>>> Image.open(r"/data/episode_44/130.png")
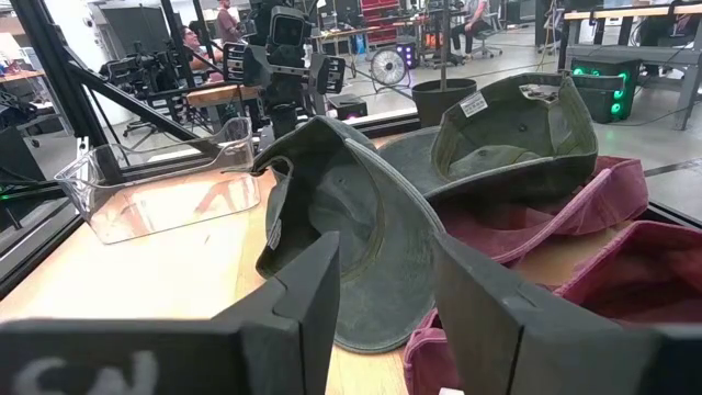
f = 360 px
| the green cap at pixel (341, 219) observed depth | 396 millimetres |
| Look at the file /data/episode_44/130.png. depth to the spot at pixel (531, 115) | 455 millimetres |
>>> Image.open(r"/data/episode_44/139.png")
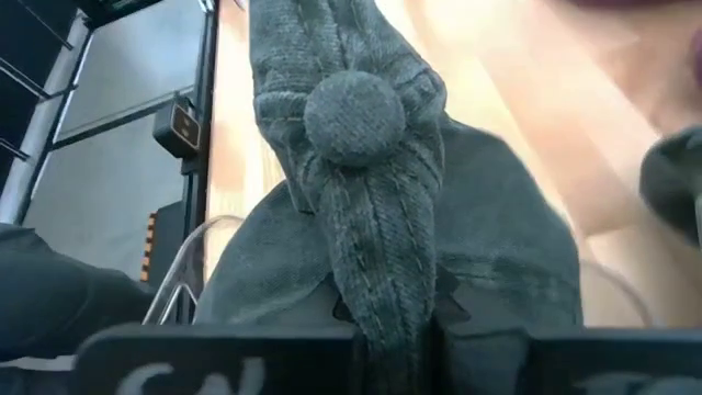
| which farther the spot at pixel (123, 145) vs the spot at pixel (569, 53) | The spot at pixel (123, 145) |
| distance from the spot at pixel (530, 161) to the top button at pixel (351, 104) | 305 millimetres |
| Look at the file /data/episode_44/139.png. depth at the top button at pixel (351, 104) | 57 millimetres |
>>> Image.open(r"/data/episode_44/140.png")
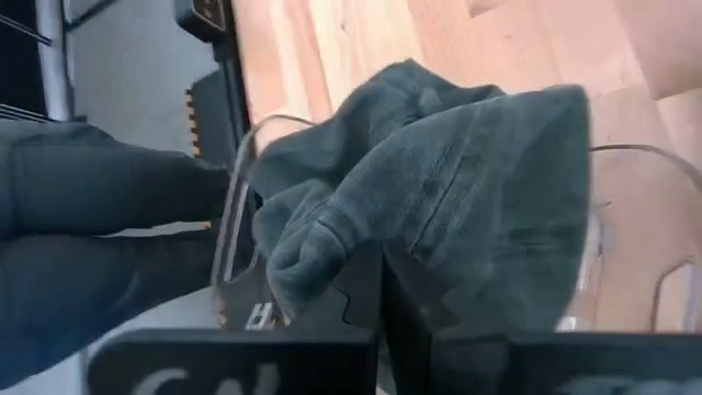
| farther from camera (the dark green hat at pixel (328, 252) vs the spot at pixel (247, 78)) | The spot at pixel (247, 78) |
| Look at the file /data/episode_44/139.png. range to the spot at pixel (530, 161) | 317 millimetres |
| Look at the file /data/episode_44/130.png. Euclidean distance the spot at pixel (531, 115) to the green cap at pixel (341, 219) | 281 millimetres |
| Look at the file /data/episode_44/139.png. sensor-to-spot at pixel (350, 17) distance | 69 millimetres |
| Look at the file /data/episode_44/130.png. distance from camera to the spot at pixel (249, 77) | 532 millimetres |
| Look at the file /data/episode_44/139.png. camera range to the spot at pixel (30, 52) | 2400 millimetres |
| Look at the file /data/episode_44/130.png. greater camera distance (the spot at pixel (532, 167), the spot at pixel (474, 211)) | The spot at pixel (474, 211) |
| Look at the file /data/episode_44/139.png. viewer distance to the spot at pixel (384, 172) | 60 millimetres |
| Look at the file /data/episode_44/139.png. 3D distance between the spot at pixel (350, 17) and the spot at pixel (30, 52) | 3326 millimetres |
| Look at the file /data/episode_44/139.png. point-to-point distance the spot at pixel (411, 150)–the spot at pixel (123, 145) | 2444 millimetres |
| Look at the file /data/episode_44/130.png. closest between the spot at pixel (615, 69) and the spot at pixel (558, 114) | The spot at pixel (558, 114) |
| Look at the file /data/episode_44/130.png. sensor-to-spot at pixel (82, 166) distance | 609 millimetres |
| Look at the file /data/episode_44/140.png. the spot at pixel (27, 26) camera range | 2107 millimetres |
